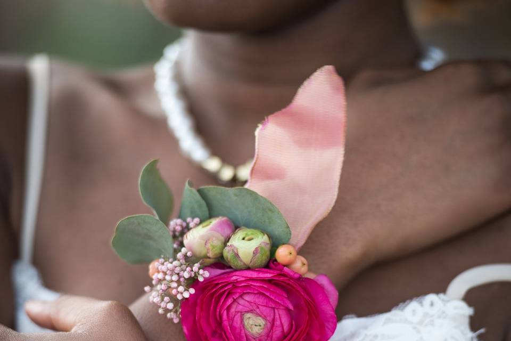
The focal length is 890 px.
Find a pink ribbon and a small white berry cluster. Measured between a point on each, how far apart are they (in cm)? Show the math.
Pink ribbon: pixel (303, 153), depth ≈ 38.4 cm
Small white berry cluster: pixel (174, 283), depth ≈ 35.3 cm
Gap across the image ≈ 7.4 cm
Depth gap = 38.4 - 35.3 = 3.1 cm
Distance = sqrt(gap across the image^2 + depth gap^2) = sqrt(7.4^2 + 3.1^2) = 8.0 cm
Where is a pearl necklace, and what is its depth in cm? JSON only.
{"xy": [187, 121], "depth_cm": 52.1}
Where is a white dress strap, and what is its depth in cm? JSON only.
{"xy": [34, 148], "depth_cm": 50.9}
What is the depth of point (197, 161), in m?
0.501
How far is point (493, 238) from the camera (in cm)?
43.6
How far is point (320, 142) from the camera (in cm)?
38.5
